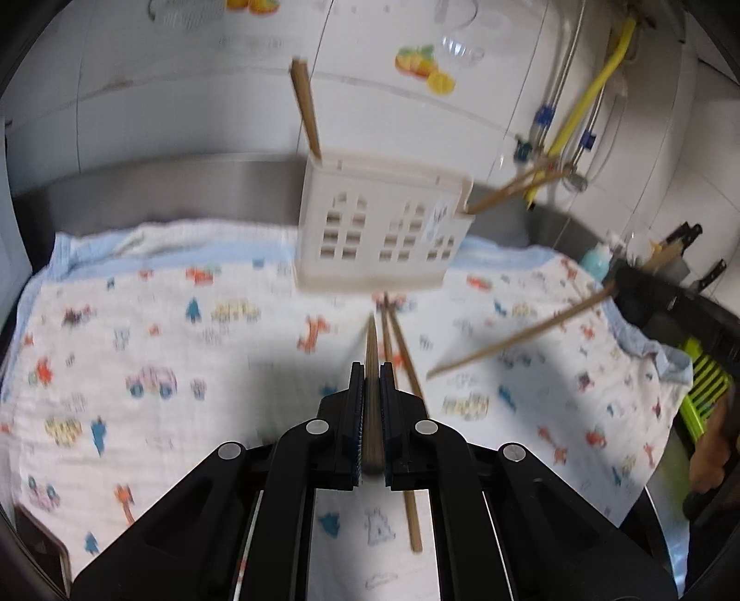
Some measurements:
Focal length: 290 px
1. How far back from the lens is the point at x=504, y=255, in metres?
Maybe 0.51 m.
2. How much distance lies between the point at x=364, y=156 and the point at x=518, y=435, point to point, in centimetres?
About 32 cm.
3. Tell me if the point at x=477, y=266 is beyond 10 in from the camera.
Yes
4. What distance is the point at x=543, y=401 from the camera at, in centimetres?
Its depth is about 26 cm.
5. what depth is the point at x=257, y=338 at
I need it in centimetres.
Estimated at 24 cm.
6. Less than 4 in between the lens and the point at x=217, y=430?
No
